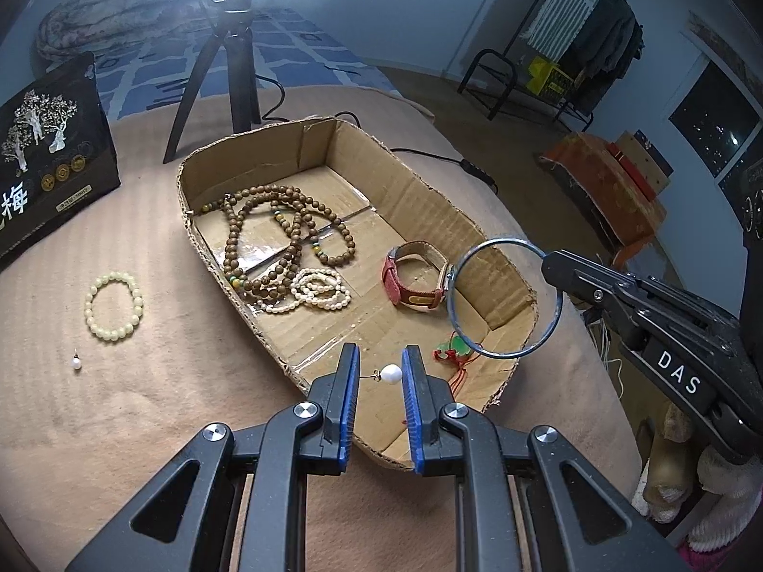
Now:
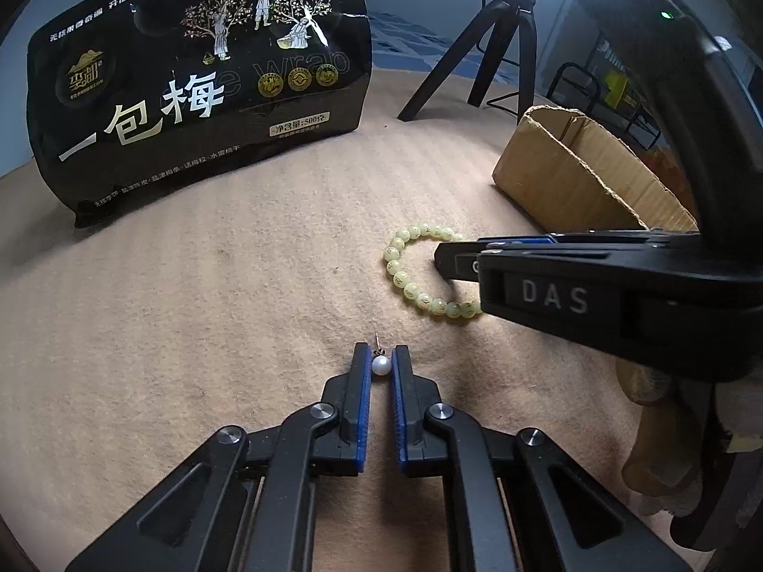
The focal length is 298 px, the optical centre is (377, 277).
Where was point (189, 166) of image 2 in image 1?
[24, 239]
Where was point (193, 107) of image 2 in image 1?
[15, 208]
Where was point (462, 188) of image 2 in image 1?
[160, 232]
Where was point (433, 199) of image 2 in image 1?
[132, 248]
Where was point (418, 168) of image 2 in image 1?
[137, 219]
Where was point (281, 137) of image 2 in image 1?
[66, 210]
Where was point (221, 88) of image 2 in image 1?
[25, 192]
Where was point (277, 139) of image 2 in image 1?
[64, 211]
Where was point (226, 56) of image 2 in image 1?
[26, 168]
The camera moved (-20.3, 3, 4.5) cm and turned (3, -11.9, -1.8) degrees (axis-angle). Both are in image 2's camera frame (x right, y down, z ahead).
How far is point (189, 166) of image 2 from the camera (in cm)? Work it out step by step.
Match in image 1: (24, 239)
Lens distortion: too large to triangulate
Depth ≈ 15.4 cm
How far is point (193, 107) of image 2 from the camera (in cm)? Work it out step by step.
Match in image 1: (15, 208)
Lens distortion: too large to triangulate
Depth ≈ 12.7 cm
